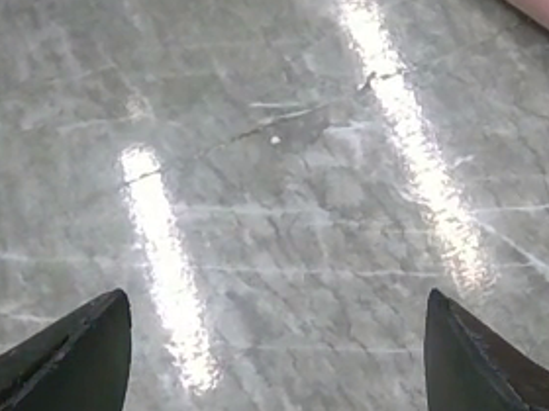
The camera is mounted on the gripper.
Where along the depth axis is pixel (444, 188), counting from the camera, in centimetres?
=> Pixel (444, 188) sits about 34.9 centimetres away.
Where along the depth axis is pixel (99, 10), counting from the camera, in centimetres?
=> Pixel (99, 10) sits about 41.9 centimetres away.
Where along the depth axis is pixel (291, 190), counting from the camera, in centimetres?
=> Pixel (291, 190) sits about 36.5 centimetres away.
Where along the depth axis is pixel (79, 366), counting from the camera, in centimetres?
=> Pixel (79, 366) sits about 11.6 centimetres away.
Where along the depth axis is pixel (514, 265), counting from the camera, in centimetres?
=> Pixel (514, 265) sits about 33.2 centimetres away.
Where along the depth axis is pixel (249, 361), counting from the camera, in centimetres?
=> Pixel (249, 361) sits about 34.7 centimetres away.
